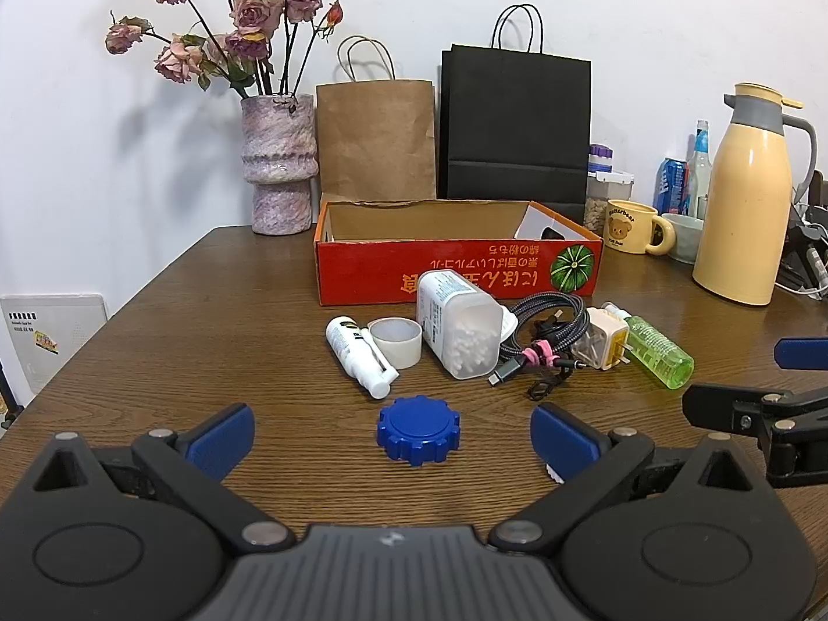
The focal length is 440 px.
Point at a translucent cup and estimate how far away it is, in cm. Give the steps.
Position in the image: (395, 341)
Opposite edges: (375, 343), (421, 343)
Apparent span = 421 − 375 = 46 px
Actual span ≈ 3.7 cm
Distance = focal length × actual span / apparent span = 440 × 3.7 / 46 = 35.4 cm
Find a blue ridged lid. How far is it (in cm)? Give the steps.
Position in the image: (418, 429)
Opposite edges: (377, 430), (460, 430)
Apparent span = 460 − 377 = 83 px
Actual span ≈ 5.2 cm
Distance = focal length × actual span / apparent span = 440 × 5.2 / 83 = 27.6 cm
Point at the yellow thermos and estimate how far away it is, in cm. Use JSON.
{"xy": [742, 213], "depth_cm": 44.0}
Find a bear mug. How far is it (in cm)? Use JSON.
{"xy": [632, 228], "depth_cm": 65.2}
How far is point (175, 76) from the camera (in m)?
0.512
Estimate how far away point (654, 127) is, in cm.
76.7
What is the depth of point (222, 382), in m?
0.330
